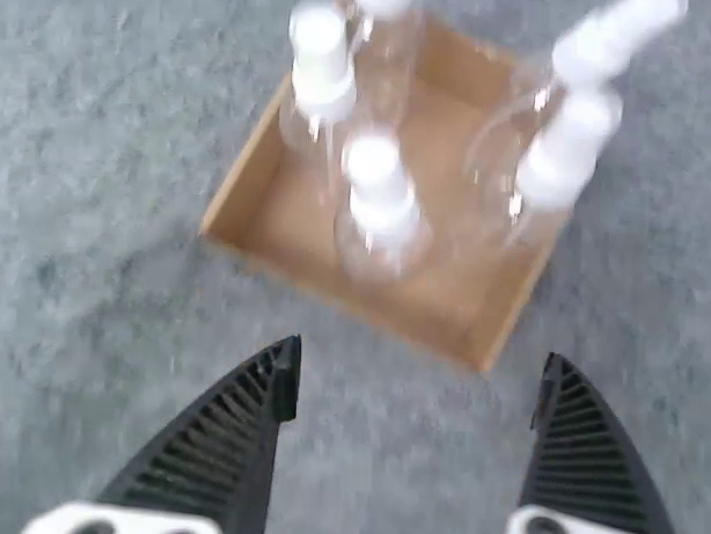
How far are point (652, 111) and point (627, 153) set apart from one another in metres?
0.033

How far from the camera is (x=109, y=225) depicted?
0.977 ft

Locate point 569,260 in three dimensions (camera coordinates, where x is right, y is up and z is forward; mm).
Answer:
(121, 4, 295)

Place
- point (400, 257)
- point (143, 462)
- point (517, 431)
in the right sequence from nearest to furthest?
point (143, 462), point (400, 257), point (517, 431)

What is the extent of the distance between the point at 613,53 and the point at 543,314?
147mm

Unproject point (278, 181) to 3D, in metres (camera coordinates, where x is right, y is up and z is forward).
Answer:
(-0.044, 0.049, 0.302)

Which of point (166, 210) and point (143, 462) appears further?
point (166, 210)

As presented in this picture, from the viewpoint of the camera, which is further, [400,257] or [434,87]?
[434,87]

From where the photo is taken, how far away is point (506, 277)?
0.273 meters

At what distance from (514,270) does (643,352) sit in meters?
0.091

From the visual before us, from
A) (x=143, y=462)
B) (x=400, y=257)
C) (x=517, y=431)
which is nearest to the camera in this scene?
(x=143, y=462)

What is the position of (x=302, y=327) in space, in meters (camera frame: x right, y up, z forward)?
(-0.029, -0.033, 0.287)

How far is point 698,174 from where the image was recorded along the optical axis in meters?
0.307

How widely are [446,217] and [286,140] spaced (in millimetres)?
112

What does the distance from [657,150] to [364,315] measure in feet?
0.688

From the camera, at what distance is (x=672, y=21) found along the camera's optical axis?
0.168 m

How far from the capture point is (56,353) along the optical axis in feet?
0.929

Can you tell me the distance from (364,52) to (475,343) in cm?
14.8

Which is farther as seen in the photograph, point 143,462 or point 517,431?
point 517,431

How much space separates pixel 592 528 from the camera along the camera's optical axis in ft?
0.242

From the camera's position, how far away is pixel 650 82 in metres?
0.320

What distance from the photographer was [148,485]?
0.081 m

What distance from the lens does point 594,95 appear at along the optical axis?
159 mm
